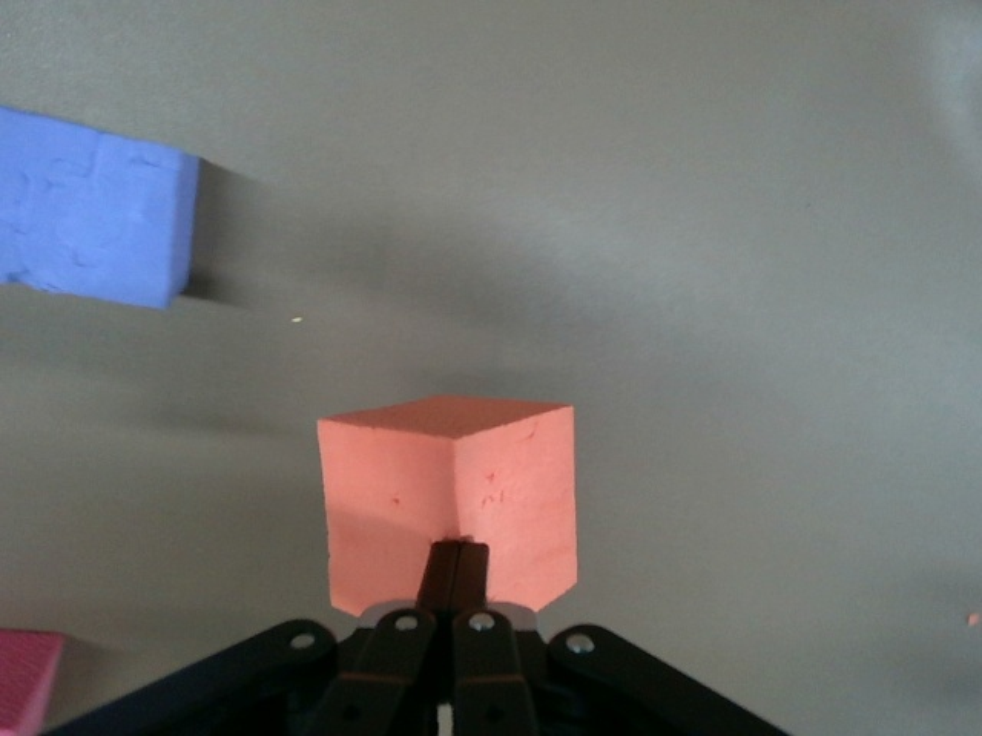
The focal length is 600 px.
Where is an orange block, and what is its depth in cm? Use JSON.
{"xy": [434, 468], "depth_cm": 16.2}
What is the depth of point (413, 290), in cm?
31.2
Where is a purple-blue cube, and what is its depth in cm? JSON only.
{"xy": [97, 206], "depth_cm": 20.7}
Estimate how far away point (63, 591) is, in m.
0.300
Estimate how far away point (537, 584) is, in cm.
18.7
